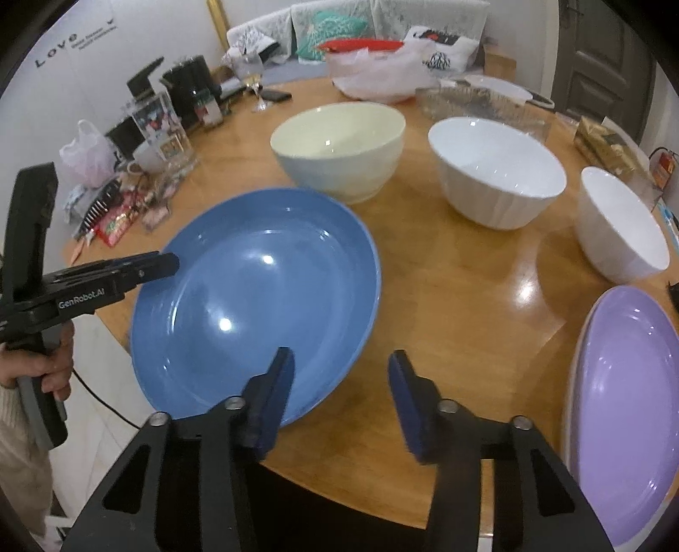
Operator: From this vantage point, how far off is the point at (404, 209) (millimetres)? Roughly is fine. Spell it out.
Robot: Two hundred thirteen millimetres.
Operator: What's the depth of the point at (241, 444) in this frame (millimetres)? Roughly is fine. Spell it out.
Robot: Sixty-two millimetres.
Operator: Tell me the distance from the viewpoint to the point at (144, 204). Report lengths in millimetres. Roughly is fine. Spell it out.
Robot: Two hundred ninety-three millimetres.
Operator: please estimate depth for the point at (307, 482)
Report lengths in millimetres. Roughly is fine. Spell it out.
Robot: One hundred twenty millimetres.
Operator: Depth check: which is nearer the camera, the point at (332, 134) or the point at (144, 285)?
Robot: The point at (144, 285).
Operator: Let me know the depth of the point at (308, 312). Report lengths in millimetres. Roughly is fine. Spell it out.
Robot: One hundred seventy-four millimetres.
